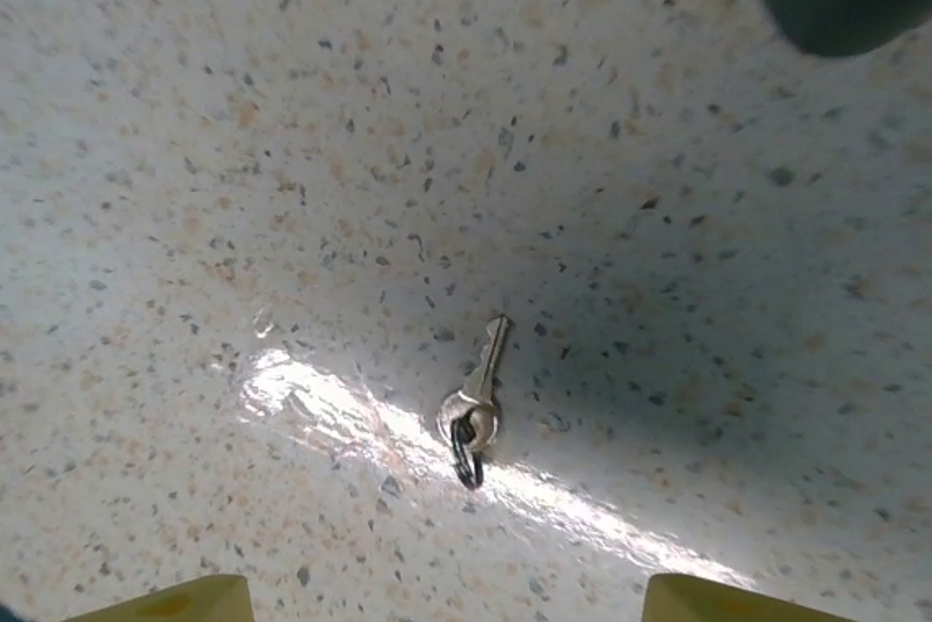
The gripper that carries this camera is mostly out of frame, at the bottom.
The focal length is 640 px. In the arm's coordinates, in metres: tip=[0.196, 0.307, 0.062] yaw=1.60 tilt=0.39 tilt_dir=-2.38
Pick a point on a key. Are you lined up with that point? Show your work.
Key: pixel (476, 408)
Spot straight below the gripper: (507, 488)
Offset right in the picture ≈ -0.007 m
Offset up in the picture ≈ 0.018 m
Picture right, in the arm's axes = (cos(yaw), sin(yaw)) = (cos(1.60), sin(1.60)) = (-0.029, 1.000)
Picture up, in the arm's axes = (-sin(yaw), cos(yaw)) = (-1.000, -0.029)
Move = offset right × picture right + offset up × picture up = -0.007 × (-0.029, 1.000) + 0.018 × (-1.000, -0.029) = (-0.018, -0.008) m
Target = tip + move = (0.196, 0.307) + (-0.018, -0.008) = (0.178, 0.299) m
Length of the move = √((-0.018)² + (-0.008)²) = 0.01970 m
Lined up (within 0.02 m)? 0.01970 < 0.02, so yes
